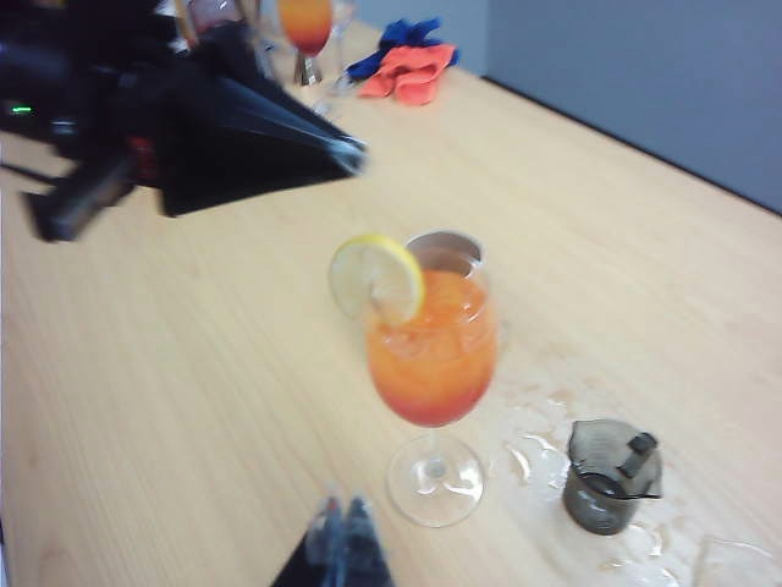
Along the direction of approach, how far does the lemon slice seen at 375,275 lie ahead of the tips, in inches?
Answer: 7.8 inches along the approach axis.
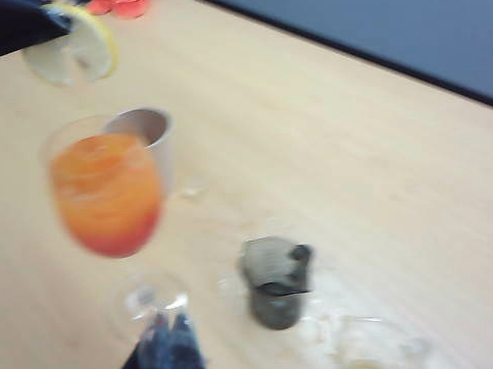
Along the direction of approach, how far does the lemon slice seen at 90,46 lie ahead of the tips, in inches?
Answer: 8.9 inches along the approach axis.
